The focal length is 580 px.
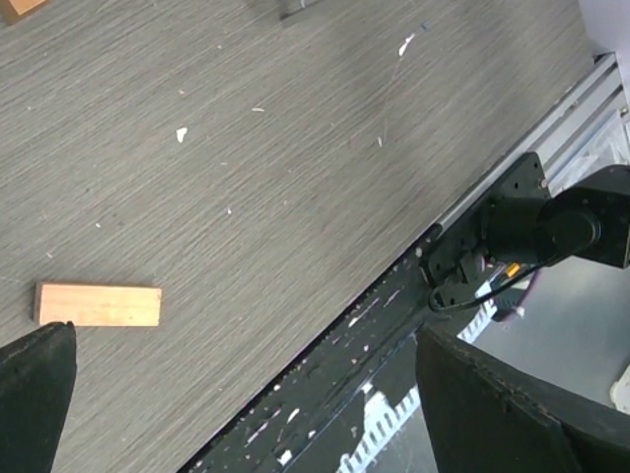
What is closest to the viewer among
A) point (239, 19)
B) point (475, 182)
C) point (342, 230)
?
point (239, 19)

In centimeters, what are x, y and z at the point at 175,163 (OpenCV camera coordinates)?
(-9.3, -4.8, 37.8)

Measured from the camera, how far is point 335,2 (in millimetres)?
382

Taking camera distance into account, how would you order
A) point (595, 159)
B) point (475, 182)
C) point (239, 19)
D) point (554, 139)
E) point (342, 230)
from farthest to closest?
point (595, 159) > point (554, 139) > point (475, 182) > point (342, 230) > point (239, 19)

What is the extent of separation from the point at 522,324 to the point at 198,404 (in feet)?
1.296

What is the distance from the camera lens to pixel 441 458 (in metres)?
0.130

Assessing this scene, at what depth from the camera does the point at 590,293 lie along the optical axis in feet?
2.413

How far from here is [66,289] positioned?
0.320 metres

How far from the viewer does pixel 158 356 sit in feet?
1.228

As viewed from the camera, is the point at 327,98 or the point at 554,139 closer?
the point at 327,98

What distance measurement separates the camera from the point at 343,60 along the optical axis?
1.536 feet

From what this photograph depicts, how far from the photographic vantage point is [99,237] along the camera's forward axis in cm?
34.6

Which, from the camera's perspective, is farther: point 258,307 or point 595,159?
point 595,159

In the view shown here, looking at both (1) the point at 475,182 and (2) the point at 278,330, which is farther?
(1) the point at 475,182

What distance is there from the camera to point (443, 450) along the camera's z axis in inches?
5.04

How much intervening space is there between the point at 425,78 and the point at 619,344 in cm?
48.9

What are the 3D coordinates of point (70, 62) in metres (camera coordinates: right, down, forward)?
(-0.145, -0.103, 0.331)

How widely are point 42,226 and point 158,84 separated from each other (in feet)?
0.385

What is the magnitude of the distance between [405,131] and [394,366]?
0.207m

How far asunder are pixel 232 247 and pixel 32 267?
138mm

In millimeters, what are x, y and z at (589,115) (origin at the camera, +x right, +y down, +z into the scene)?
(317, -140, 714)

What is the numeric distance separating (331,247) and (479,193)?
19.5cm

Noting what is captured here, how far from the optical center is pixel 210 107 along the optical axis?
393 millimetres
